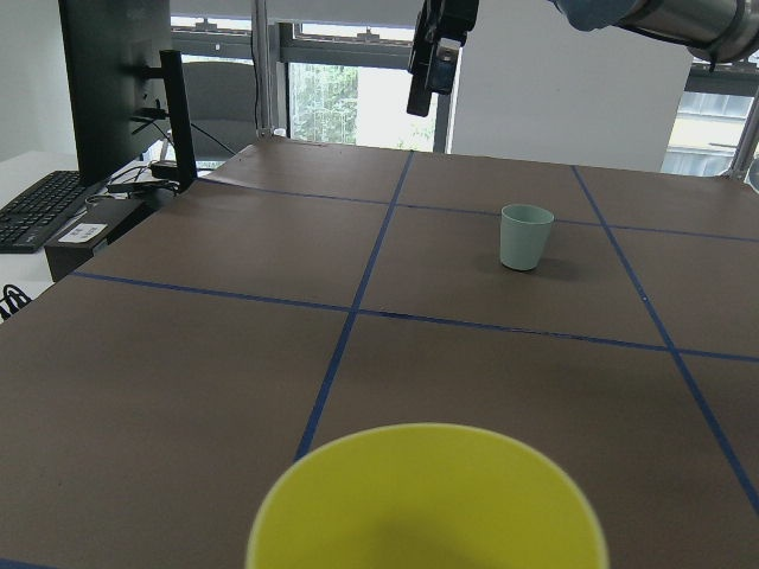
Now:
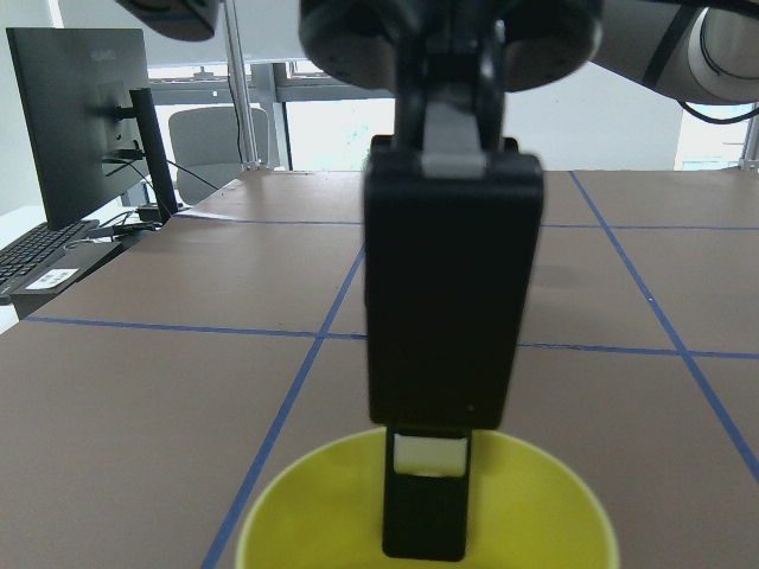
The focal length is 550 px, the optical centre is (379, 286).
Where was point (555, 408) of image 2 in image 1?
[563, 390]
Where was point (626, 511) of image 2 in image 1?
[622, 480]
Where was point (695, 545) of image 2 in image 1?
[676, 510]
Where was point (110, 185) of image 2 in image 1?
[135, 143]
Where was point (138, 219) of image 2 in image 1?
[151, 176]
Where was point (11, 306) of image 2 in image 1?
[40, 256]
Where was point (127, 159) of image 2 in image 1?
[150, 117]
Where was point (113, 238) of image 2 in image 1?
[132, 195]
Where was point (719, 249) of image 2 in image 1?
[705, 256]
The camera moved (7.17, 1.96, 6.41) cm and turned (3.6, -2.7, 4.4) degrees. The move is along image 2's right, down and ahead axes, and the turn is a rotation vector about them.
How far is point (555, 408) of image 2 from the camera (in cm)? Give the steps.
Match in image 1: (563, 390)
Lens distortion: small
With the camera's turn undone = (563, 390) rotated by (-3.6, 2.7, -4.4) degrees = (604, 412)
Disparity in x = 604 - 555 = 49 px
Pixels from centre = 604 - 379 = 225 px
Depth = (focal length · move right - pixels from centre · move ahead) / disparity = (550 · 7.17 - 225 · 6.41) / 49 = (3943.5 - 1442.25) / 49 = 2501.25 / 49 = 51.0 cm
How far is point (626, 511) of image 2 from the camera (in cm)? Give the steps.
Match in image 1: (622, 480)
Lens distortion: small
With the camera's turn undone = (622, 480) rotated by (-3.6, 2.7, -4.4) degrees = (676, 503)
Disparity in x = 676 - 626 = 50 px
Pixels from centre = 676 - 379 = 297 px
Depth = (focal length · move right - pixels from centre · move ahead) / disparity = (550 · 7.17 - 297 · 6.41) / 50 = (3943.5 - 1903.77) / 50 = 2039.73 / 50 = 40.8 cm
